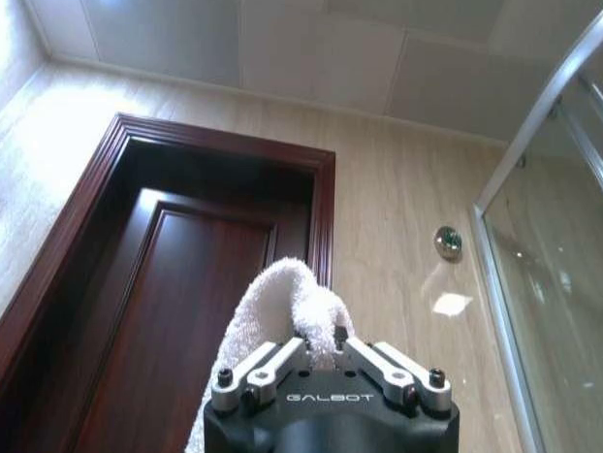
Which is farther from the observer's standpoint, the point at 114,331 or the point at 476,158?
the point at 476,158

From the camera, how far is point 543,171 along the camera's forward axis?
0.856 metres

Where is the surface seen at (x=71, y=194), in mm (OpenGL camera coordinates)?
(-694, 72, -944)

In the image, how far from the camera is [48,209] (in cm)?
93.8

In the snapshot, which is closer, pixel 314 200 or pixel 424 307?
pixel 424 307

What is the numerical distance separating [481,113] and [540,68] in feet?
0.698

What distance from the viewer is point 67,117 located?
1.128 metres

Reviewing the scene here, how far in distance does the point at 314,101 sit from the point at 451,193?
0.605 metres

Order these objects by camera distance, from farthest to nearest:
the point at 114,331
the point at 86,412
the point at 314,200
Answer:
the point at 314,200
the point at 114,331
the point at 86,412

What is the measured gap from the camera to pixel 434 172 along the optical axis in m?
1.227

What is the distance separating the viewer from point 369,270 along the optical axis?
973 mm

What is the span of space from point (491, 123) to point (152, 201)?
4.468ft

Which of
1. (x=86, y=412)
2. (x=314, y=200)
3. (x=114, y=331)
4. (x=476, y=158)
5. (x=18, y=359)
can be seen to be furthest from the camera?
(x=476, y=158)

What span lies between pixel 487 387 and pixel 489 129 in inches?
33.23

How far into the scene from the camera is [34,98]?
1154mm

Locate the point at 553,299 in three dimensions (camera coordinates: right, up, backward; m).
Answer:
(0.649, -0.141, -0.794)

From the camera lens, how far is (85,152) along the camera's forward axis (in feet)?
3.481

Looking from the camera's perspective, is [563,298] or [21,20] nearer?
[563,298]

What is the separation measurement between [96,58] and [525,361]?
1.692 m

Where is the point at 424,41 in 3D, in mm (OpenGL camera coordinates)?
(441, 498, -1123)

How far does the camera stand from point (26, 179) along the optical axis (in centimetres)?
98.0

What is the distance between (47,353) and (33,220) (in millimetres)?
313

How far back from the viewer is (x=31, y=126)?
42.81 inches
